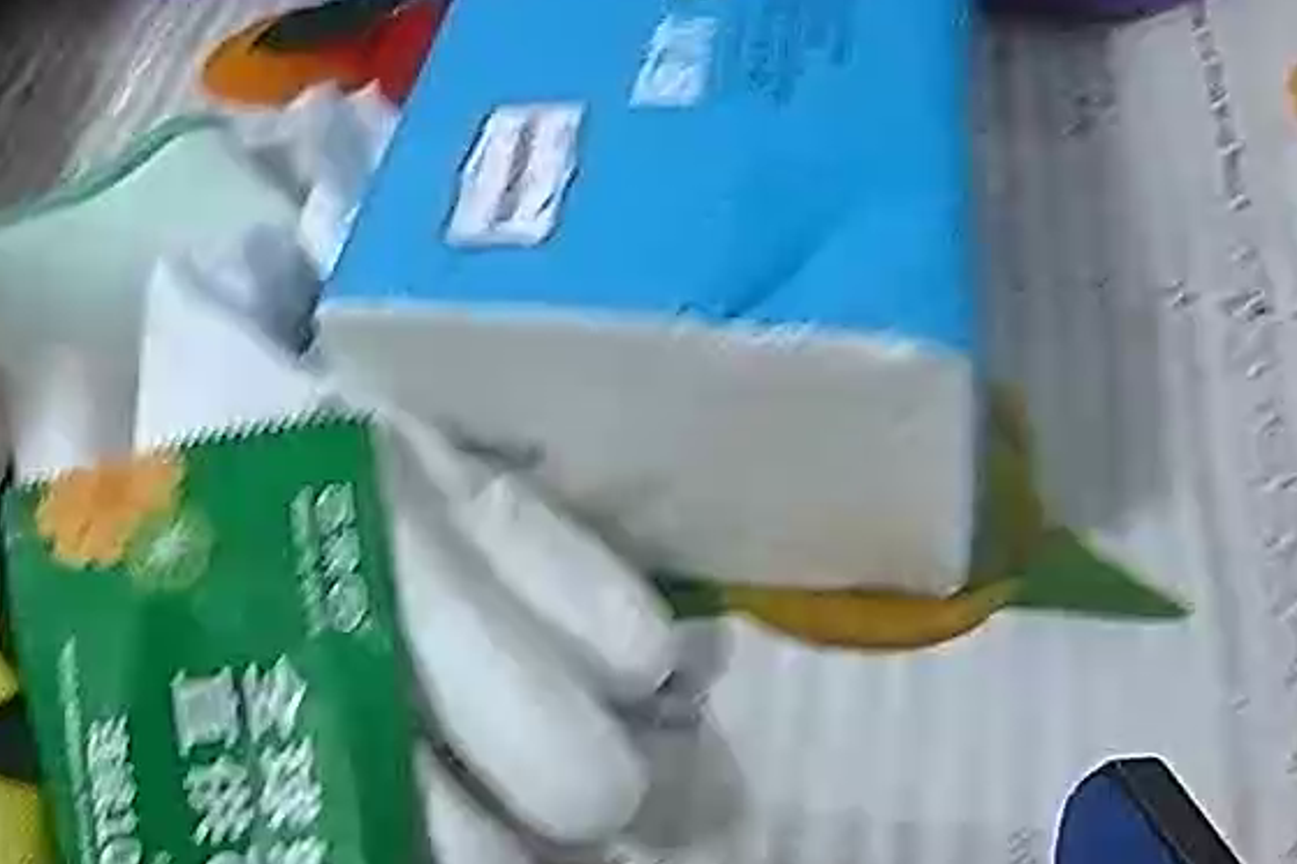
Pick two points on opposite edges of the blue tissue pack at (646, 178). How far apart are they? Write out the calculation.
Real size ≈ 8.2 cm
Edge pixels: (383, 169), (969, 190)
Apparent size = sqrt((969 - 383)^2 + (190 - 169)^2) = 586 px
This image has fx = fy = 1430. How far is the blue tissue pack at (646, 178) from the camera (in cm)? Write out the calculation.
Distance from the camera = focal length * real size / apparent size = 1430 * 8.2 / 586 = 20.0 cm
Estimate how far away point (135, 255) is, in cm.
26.4
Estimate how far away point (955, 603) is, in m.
0.204
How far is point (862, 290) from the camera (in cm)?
17.6
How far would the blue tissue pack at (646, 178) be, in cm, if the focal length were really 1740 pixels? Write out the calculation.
Distance from the camera = focal length * real size / apparent size = 1740 * 8.2 / 586 = 24.3 cm
